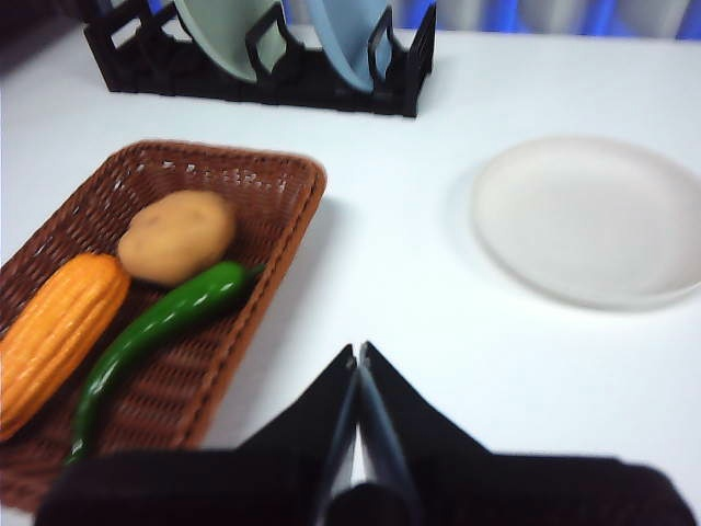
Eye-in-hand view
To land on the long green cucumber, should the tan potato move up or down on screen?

Down.

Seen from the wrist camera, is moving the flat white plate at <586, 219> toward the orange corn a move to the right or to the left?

Left.

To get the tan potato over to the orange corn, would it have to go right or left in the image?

Left.

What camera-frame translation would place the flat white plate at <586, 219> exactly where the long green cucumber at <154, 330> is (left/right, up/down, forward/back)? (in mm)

333 millimeters left, 82 millimeters down, 103 millimeters back.

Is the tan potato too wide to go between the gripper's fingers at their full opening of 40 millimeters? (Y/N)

Y.

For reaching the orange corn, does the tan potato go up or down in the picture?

Down.

